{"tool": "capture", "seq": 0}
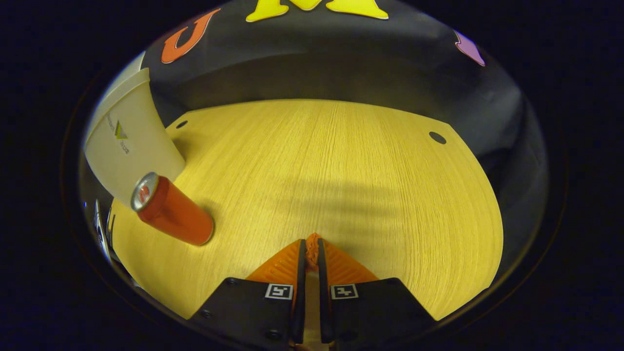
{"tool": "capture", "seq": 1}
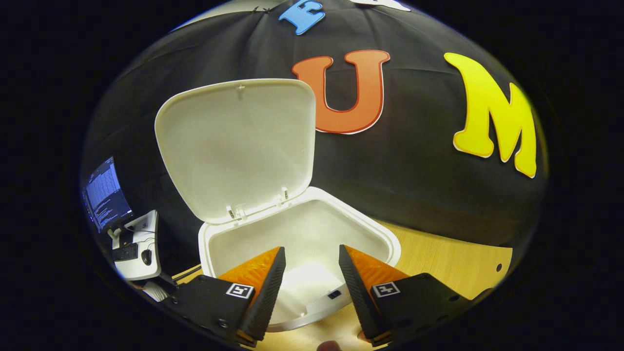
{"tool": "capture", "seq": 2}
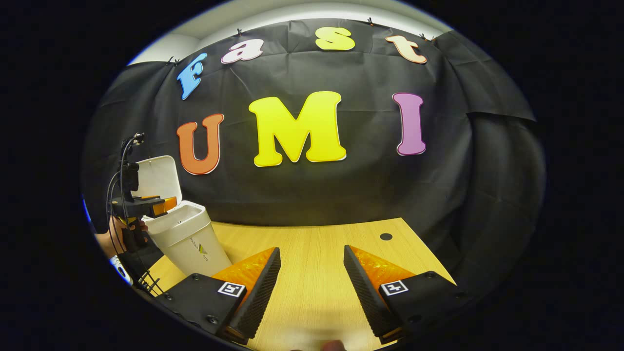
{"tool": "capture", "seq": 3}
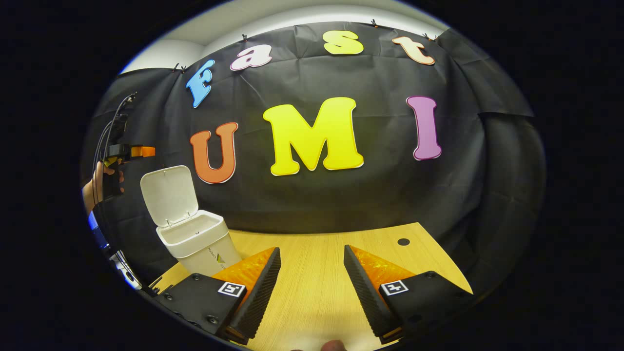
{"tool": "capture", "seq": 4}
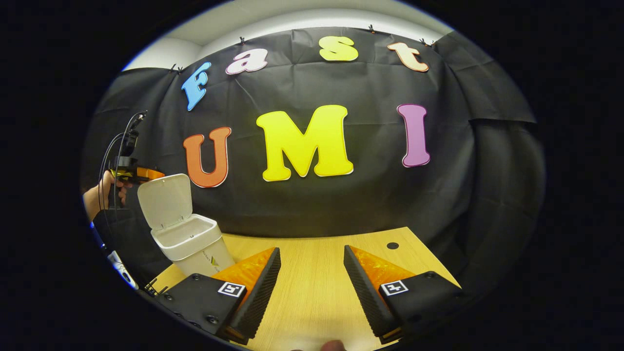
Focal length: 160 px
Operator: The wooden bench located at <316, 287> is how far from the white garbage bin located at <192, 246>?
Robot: Approximately 410 millimetres.
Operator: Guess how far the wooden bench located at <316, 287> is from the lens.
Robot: Approximately 403 millimetres.
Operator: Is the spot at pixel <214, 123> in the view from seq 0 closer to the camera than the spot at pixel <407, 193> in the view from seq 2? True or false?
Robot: True.
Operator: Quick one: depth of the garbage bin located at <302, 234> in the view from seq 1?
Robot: Approximately 289 millimetres.
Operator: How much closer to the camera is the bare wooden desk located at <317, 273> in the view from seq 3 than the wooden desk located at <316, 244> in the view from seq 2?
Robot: 141 millimetres.
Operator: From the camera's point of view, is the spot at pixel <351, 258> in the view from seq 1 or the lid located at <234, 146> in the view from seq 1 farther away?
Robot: The lid located at <234, 146> in the view from seq 1.
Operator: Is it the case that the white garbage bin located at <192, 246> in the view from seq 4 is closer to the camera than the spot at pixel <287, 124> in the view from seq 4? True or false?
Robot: True.
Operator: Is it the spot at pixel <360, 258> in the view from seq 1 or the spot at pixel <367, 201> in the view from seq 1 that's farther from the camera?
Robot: The spot at pixel <367, 201> in the view from seq 1.
